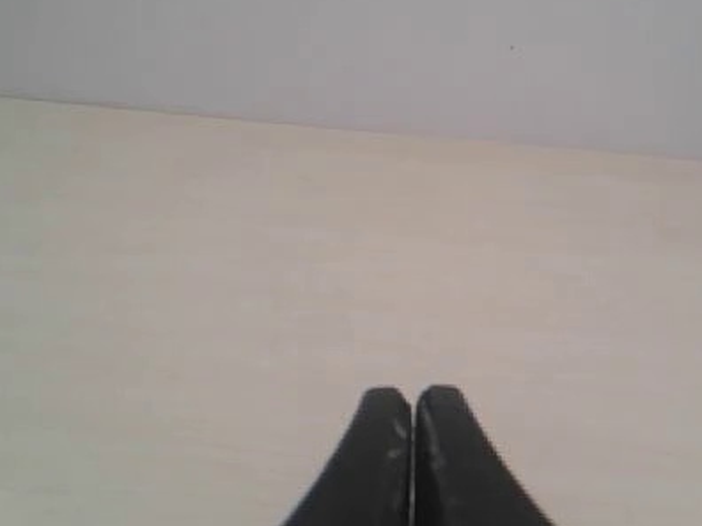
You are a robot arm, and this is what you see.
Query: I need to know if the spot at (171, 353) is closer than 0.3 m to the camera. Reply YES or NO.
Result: NO
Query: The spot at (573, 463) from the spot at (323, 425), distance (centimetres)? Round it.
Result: 12 cm
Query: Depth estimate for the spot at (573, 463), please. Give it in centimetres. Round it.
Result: 40 cm
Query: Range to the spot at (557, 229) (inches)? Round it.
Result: 23 in
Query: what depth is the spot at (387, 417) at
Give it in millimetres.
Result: 107 mm
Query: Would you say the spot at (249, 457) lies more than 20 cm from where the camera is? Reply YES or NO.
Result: YES
